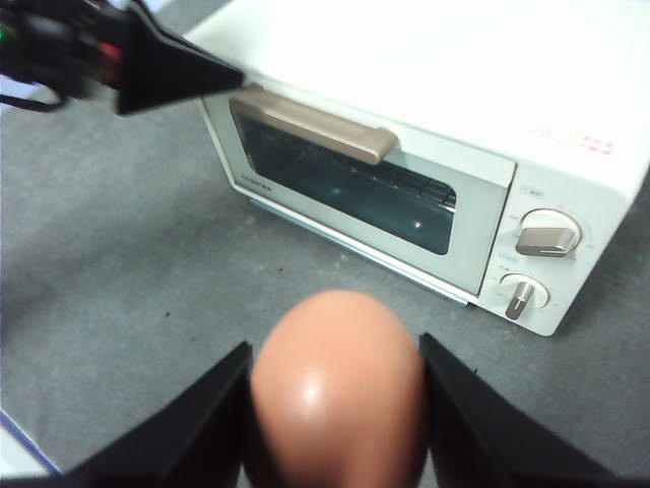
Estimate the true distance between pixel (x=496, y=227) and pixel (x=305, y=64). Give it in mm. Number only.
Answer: 187
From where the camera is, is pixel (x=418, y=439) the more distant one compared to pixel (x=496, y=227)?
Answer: no
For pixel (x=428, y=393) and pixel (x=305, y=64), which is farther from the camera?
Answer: pixel (x=305, y=64)
